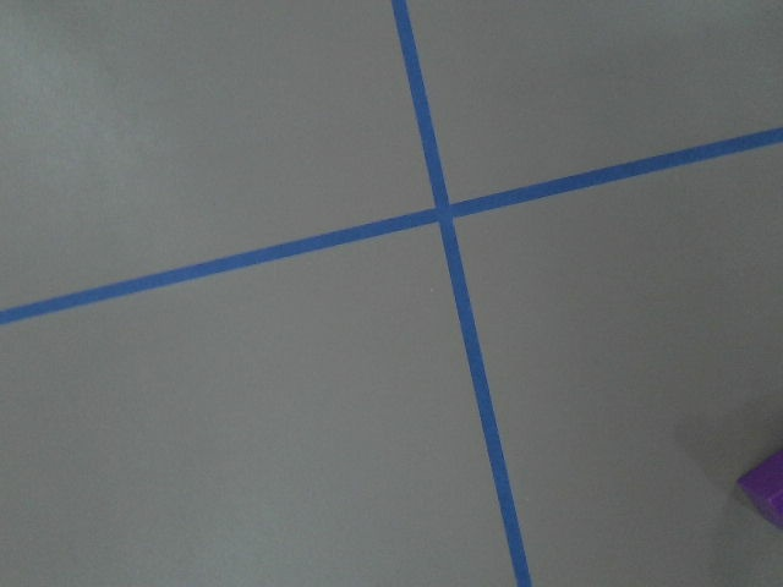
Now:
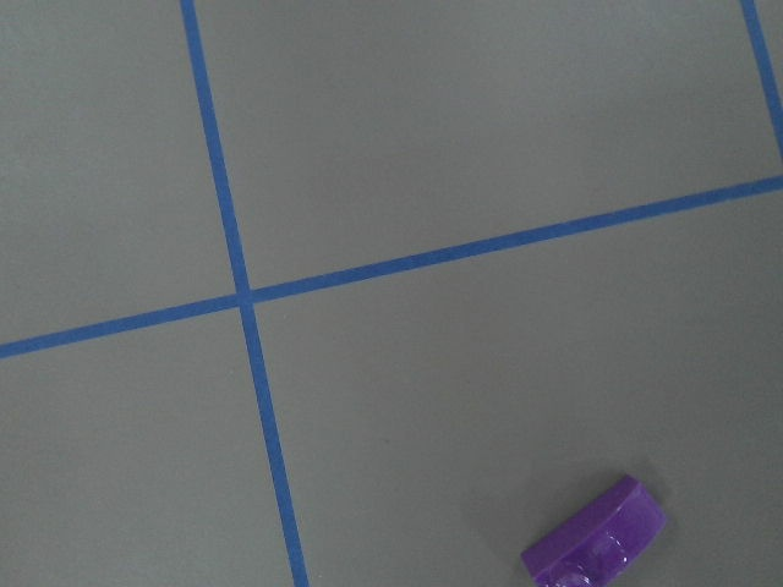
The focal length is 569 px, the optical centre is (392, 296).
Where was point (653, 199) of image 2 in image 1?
out of view
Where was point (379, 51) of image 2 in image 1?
[534, 19]
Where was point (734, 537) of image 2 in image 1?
out of view
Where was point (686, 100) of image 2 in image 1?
out of view
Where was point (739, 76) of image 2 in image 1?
out of view
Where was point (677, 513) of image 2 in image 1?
out of view
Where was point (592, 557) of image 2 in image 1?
out of view
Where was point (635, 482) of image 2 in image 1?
out of view
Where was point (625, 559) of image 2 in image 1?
out of view
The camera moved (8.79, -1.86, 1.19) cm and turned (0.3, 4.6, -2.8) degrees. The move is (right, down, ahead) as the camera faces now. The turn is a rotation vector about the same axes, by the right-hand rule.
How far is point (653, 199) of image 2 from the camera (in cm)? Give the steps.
Match in image 1: out of view, so can't triangulate
Depth ≈ 40.1 cm
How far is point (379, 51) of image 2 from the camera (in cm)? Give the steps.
Match in image 1: (534, 19)
Lens distortion: small
Without the rotation = (534, 19) rotated by (-0.3, -4.6, 2.8) degrees = (499, 33)
Disparity in x = 499 - 379 = 120 px
Pixels from centre = 499 - 392 = 107 px
Depth = (focal length × move right - pixels from centre × move ahead) / disparity = (569 × 8.79 - 107 × 1.19) / 120 = (5001.51 - 127.33) / 120 = 4874.18 / 120 = 40.6 cm
